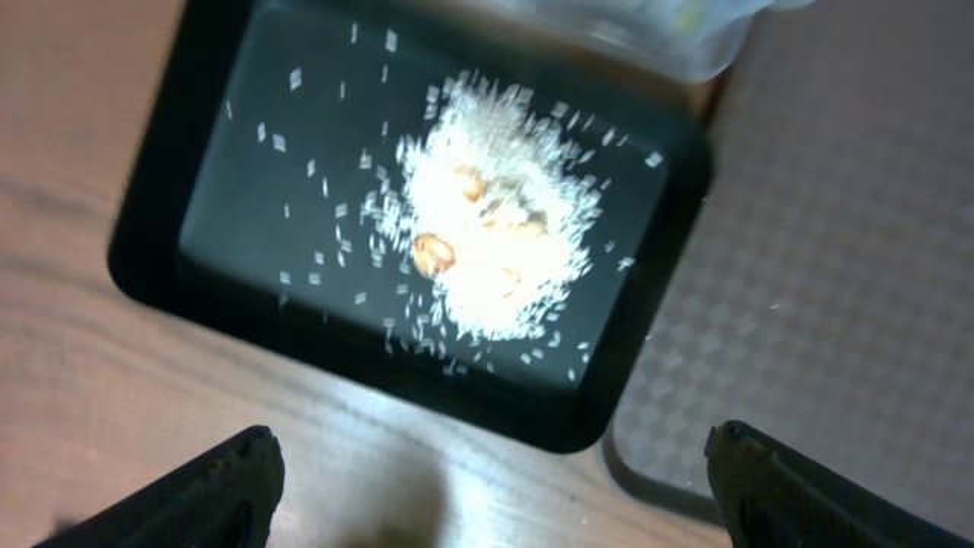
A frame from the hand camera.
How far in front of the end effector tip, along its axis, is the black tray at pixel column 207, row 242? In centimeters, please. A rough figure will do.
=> 19 centimeters
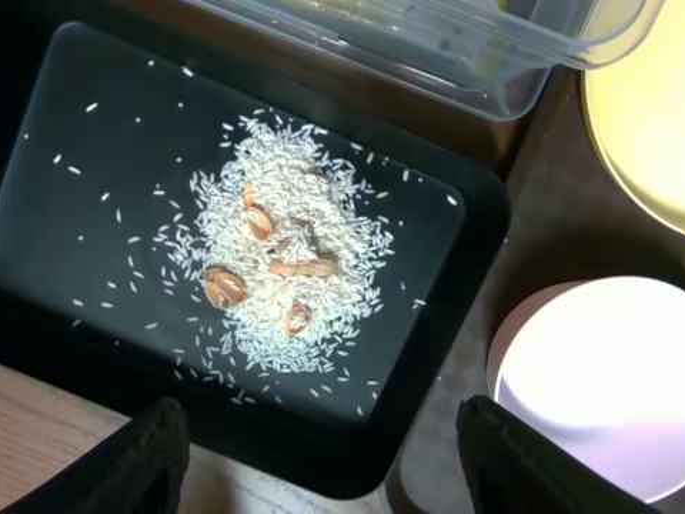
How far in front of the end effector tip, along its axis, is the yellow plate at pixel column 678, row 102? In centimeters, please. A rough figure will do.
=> 19 centimeters
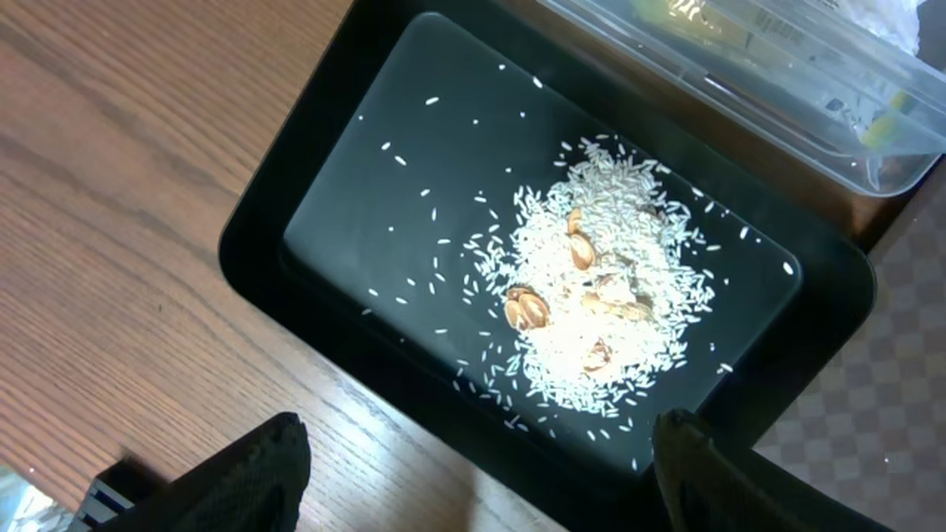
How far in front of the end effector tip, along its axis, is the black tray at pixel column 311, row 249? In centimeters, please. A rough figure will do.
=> 19 centimeters
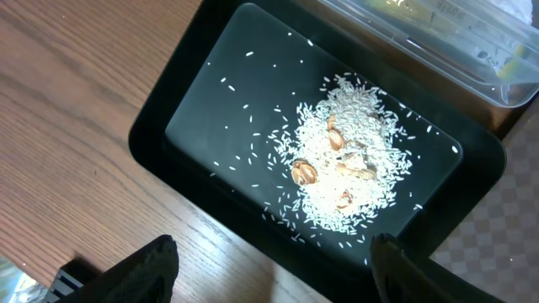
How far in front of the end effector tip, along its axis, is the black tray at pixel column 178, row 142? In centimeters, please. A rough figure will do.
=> 19 centimeters
